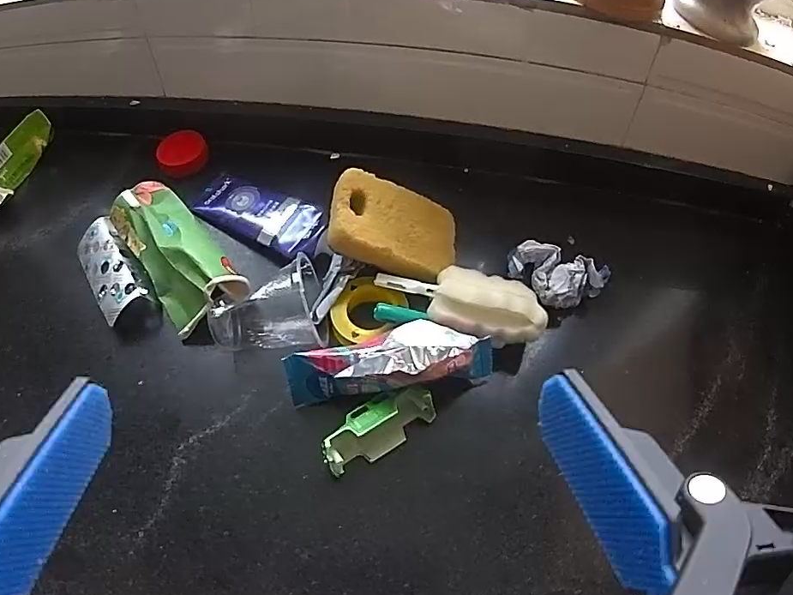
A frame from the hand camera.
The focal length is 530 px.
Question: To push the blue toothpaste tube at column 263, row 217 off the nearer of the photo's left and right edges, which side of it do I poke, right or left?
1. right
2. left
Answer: 1

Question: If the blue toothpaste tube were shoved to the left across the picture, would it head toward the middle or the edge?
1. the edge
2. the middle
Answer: 1

